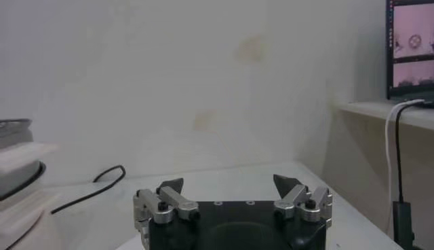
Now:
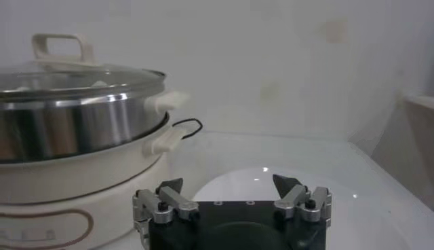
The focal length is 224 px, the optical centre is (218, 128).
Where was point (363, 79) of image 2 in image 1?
[294, 94]
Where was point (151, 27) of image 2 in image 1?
[51, 67]
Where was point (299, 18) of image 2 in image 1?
[215, 40]
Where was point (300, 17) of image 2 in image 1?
[216, 39]
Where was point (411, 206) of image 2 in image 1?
[362, 231]
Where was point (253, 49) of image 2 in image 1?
[173, 78]
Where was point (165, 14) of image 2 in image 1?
[66, 51]
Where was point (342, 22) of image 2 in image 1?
[260, 39]
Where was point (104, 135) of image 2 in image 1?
out of view
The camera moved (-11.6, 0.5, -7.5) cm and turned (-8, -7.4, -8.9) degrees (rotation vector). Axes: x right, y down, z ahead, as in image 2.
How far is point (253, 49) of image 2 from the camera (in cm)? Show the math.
Same point in image 1: (173, 78)
Lens distortion: small
With the camera's turn undone = (173, 78) rotated by (8, 7.4, 8.9) degrees = (212, 41)
Disparity in x = 212 - 253 = -41 px
Pixels from centre = 212 - 218 = -6 px
Depth = (focal length * move right - pixels from centre * move ahead) / disparity = (224 * (-11.6) - (-6) * (-7.5)) / (-41) = (-2598.4 - 45) / (-41) = -2643.4 / (-41) = 64.5 cm
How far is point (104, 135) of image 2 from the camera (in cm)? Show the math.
Same point in image 1: out of view, so can't triangulate
Estimated depth ≈ 26.3 cm
